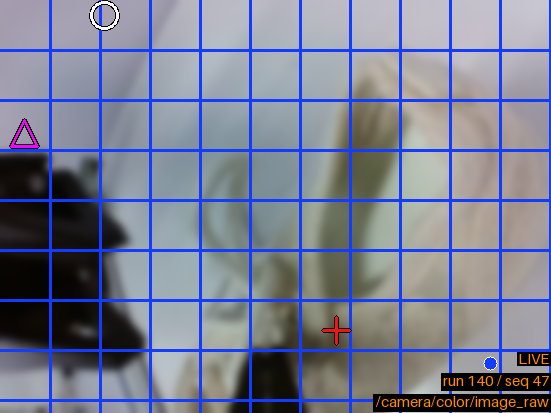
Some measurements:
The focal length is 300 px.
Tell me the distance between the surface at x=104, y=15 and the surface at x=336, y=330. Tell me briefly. About 507 mm apart.
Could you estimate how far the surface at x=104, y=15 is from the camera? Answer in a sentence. It's 346 mm away.
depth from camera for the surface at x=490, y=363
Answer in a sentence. It's 87 mm away.
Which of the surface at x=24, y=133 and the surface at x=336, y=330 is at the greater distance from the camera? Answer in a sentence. The surface at x=24, y=133 is the farther one.
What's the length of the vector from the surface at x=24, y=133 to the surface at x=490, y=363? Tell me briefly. Around 644 mm, point to point.
